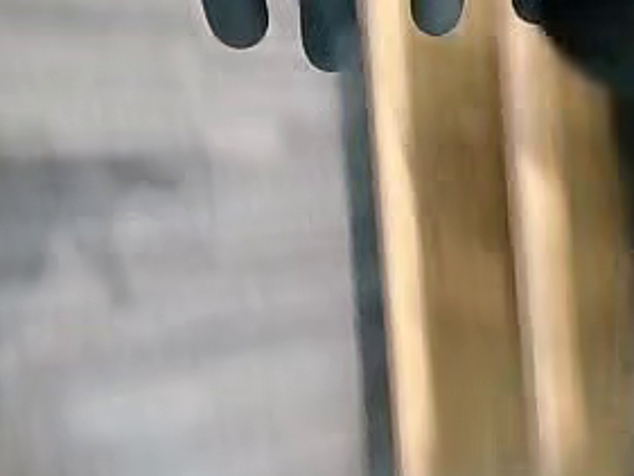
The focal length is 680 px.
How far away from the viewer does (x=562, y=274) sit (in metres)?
0.43

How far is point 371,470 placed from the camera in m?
0.72

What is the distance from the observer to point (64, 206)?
571 millimetres

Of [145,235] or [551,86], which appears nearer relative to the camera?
[551,86]

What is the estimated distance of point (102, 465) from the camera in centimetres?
59.4

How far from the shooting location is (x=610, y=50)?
0.238 ft

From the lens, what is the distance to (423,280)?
59.6 cm

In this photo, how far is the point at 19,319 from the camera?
56.0cm

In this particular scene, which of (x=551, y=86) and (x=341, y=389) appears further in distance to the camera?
(x=341, y=389)

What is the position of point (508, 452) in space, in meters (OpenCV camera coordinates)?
(0.177, 0.194, 0.643)

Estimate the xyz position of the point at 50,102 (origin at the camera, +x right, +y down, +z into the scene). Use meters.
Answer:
(-0.218, -0.112, 0.562)

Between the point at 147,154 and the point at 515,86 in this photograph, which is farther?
the point at 147,154

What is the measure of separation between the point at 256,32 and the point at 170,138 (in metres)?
0.46

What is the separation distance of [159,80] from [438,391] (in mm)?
369

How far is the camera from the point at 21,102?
1.809ft

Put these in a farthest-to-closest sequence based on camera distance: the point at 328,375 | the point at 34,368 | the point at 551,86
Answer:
the point at 328,375, the point at 34,368, the point at 551,86

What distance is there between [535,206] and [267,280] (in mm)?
302

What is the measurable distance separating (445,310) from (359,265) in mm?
125

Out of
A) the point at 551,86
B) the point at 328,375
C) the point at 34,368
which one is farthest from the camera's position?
the point at 328,375

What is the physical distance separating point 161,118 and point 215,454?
0.30 meters

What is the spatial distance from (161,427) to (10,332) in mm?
150

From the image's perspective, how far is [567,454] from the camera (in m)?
0.43

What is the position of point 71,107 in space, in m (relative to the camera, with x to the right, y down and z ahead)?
(-0.204, -0.110, 0.569)
